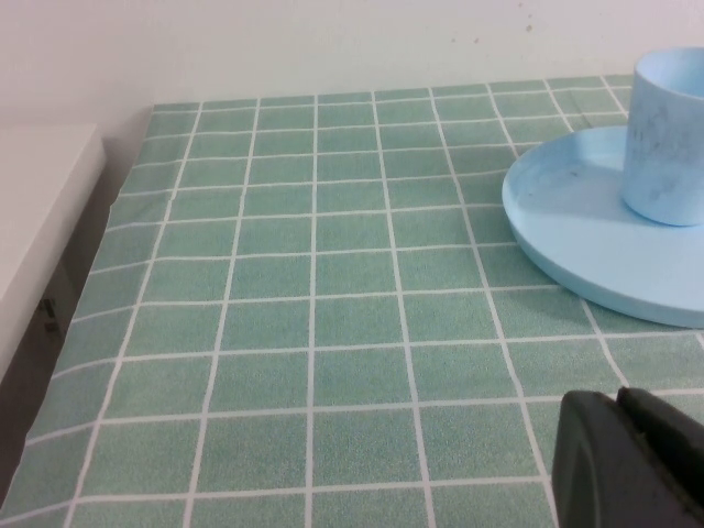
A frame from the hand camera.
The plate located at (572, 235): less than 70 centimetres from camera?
yes
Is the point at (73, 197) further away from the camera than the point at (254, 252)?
yes
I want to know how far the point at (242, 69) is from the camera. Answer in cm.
57.1
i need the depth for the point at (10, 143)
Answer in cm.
52.8
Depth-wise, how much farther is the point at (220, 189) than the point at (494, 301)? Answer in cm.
10.7
